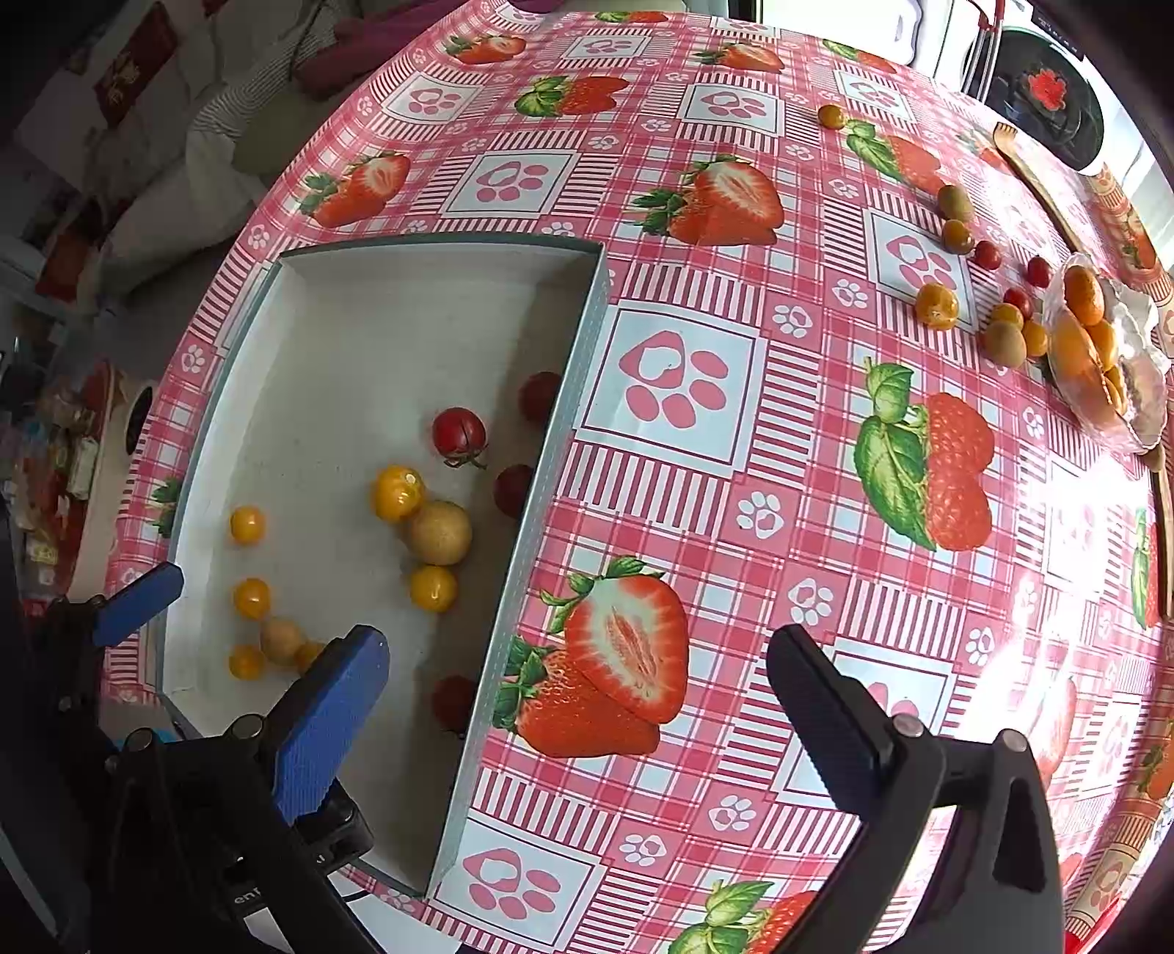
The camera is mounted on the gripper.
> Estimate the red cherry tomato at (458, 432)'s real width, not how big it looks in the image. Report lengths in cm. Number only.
2.2
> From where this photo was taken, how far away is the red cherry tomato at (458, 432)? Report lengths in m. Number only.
0.174
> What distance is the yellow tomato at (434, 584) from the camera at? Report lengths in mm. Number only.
166
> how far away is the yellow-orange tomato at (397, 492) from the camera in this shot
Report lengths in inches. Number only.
6.8
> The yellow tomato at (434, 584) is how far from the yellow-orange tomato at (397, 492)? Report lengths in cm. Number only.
4.0
